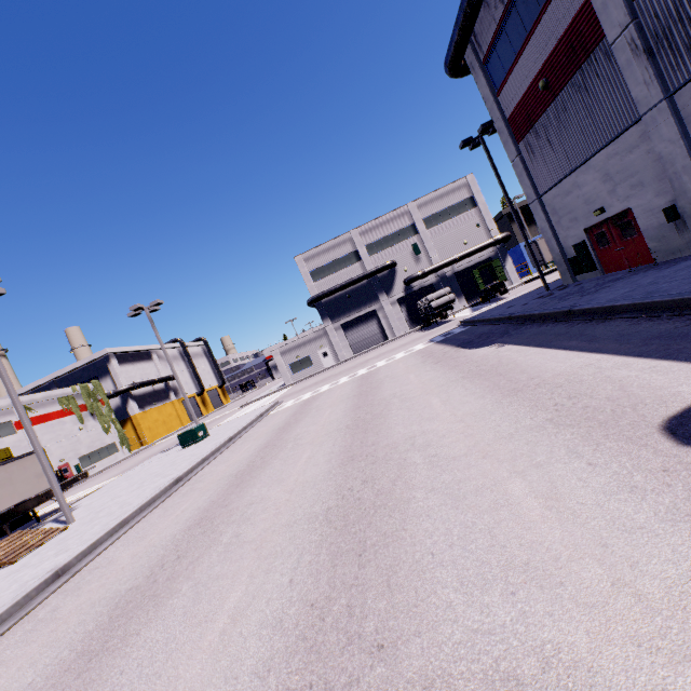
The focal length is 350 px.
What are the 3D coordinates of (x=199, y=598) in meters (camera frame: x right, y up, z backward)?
(-1.99, -3.44, -4.70)

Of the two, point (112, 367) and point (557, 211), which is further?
point (112, 367)

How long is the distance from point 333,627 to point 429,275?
4425 centimetres

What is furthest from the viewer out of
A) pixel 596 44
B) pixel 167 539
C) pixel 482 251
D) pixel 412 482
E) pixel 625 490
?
pixel 482 251

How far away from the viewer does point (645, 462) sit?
354cm

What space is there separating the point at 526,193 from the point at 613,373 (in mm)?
16754

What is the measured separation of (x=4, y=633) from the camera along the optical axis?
6.41 meters

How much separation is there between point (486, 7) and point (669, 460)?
21.6m

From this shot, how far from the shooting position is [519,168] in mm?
18734

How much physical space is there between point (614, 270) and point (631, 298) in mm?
7960

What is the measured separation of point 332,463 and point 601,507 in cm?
539

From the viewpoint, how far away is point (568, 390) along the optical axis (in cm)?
609

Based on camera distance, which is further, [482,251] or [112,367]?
[112,367]

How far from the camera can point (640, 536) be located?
2768 millimetres

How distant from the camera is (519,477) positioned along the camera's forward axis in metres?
4.21

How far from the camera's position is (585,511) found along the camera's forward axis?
3.26m

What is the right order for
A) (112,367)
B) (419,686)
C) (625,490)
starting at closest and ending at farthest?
(419,686) < (625,490) < (112,367)

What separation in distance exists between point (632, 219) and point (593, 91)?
5.04 metres

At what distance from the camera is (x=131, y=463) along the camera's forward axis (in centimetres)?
3331

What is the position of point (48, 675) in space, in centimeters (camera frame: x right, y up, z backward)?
(-385, -427, -448)

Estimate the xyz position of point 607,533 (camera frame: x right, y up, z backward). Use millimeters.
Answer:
(2213, -1592, -2920)

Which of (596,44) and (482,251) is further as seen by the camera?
(482,251)

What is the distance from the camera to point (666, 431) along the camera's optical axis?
152 inches
